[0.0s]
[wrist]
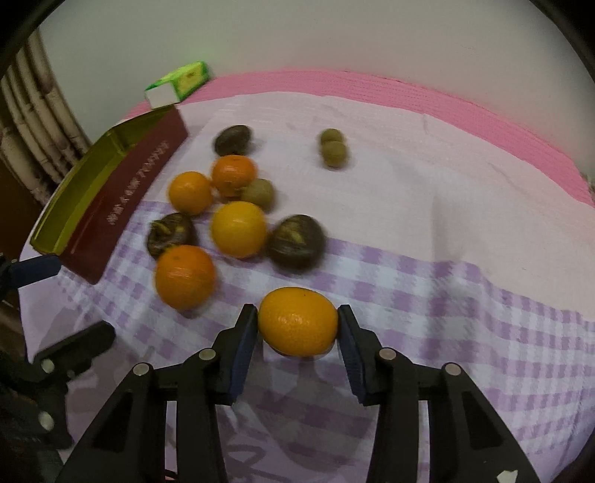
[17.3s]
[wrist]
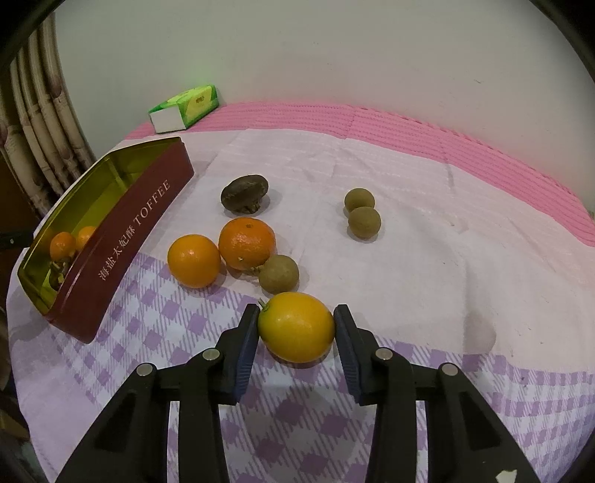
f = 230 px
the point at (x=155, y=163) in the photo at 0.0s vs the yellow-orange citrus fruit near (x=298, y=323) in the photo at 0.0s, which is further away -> the point at (x=155, y=163) in the photo at 0.0s
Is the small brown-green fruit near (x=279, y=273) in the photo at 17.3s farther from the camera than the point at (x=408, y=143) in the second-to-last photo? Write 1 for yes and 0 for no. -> 0
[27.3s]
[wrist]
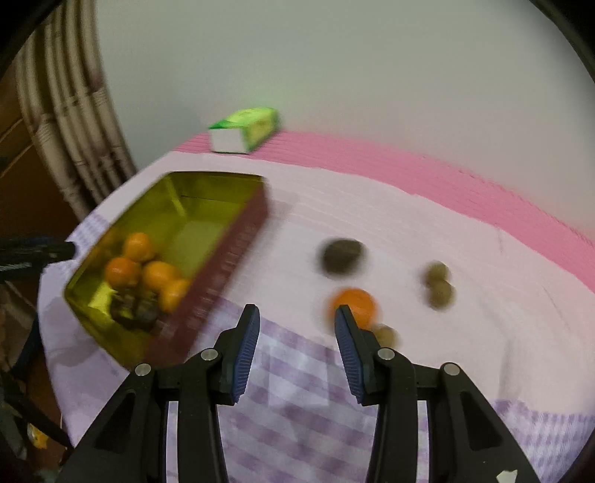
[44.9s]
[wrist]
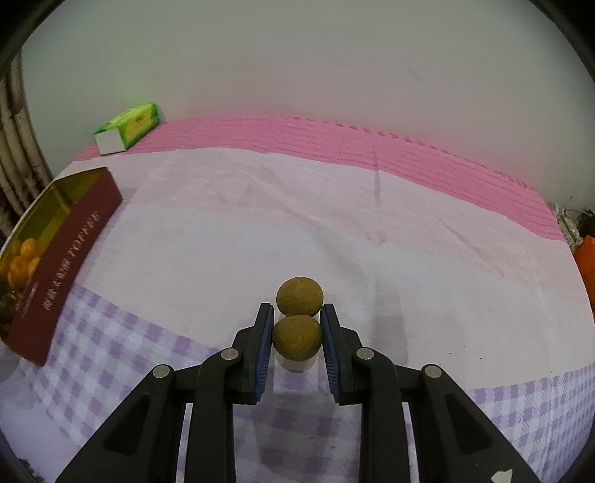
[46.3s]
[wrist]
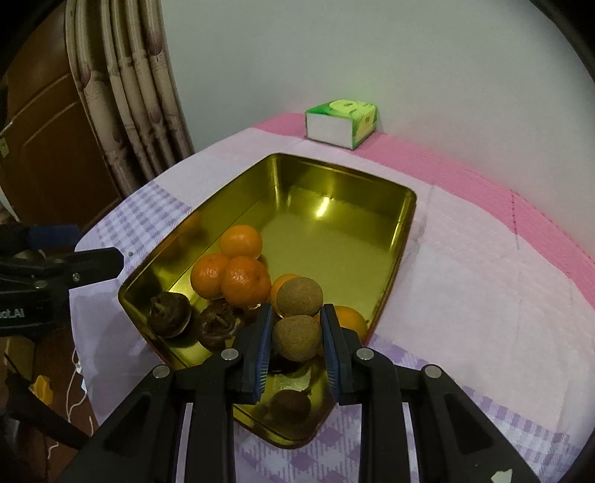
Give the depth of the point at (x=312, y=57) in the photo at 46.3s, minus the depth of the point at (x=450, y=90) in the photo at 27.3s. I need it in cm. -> 12.5 cm
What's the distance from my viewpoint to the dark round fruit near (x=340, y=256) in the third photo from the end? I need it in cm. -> 19.4 cm
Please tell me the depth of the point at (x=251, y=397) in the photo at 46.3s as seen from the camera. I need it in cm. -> 6.3 cm
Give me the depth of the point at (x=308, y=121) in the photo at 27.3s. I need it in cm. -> 43.4 cm
